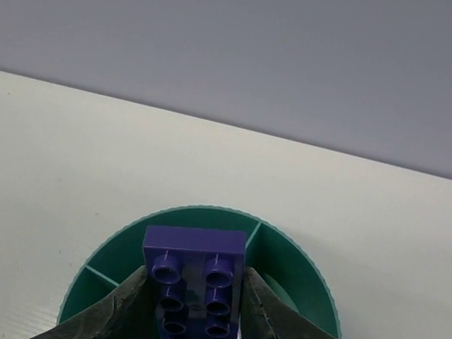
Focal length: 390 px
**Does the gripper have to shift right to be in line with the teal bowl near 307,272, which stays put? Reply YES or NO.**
YES

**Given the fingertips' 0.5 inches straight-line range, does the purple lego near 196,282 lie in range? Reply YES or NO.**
NO

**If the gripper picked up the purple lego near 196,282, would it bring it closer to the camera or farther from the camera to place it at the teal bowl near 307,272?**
farther

